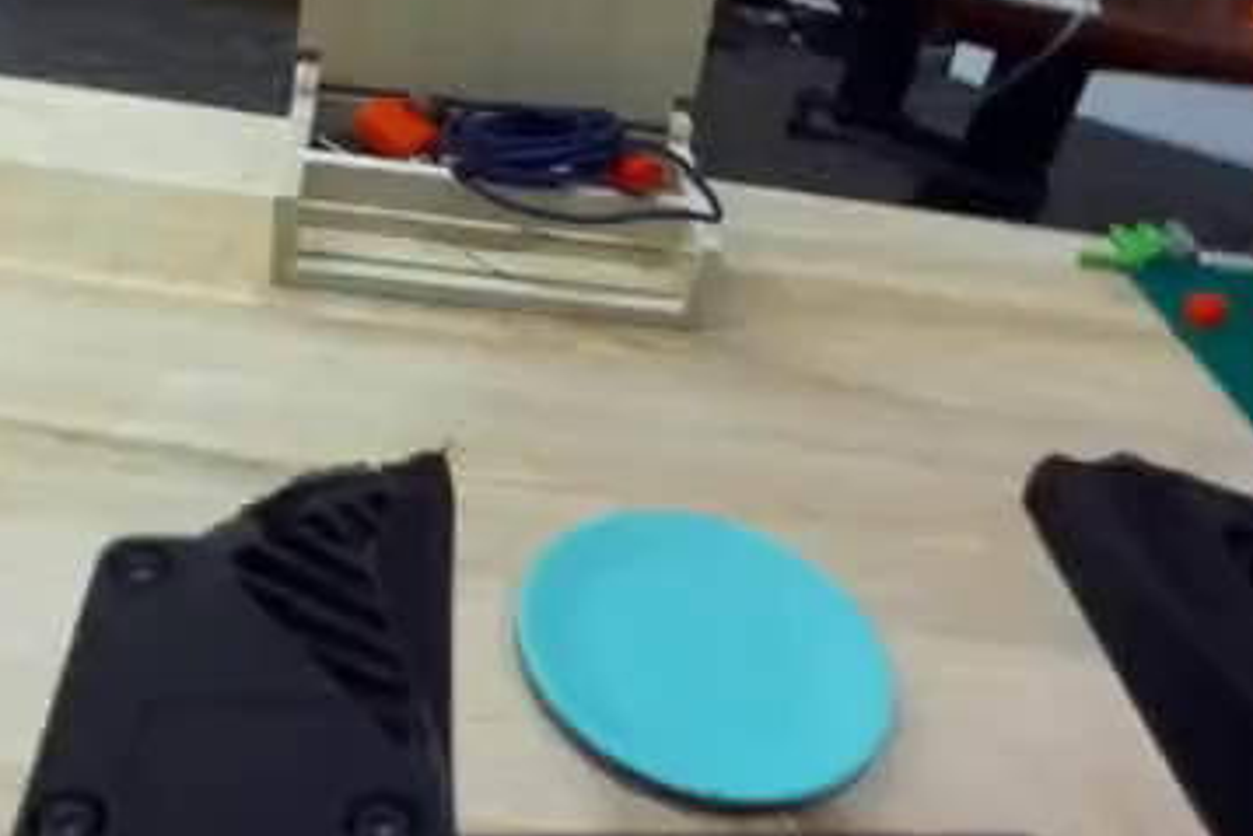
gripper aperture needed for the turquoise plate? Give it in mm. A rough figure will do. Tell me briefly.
Something like 116 mm.
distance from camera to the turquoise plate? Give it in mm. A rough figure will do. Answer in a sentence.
The turquoise plate sits about 388 mm away.
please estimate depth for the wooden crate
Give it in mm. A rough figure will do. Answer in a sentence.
It's 592 mm away.
